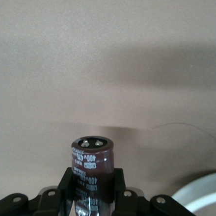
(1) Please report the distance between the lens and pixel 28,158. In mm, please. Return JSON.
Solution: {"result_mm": 201}
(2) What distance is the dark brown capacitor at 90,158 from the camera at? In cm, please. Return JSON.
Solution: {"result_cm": 12.5}
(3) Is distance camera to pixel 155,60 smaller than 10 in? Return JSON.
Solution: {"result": true}
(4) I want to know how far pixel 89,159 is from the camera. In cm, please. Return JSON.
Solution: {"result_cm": 12.5}
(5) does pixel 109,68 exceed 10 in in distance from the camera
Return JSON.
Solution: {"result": false}
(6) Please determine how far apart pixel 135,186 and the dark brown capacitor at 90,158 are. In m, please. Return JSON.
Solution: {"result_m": 0.085}
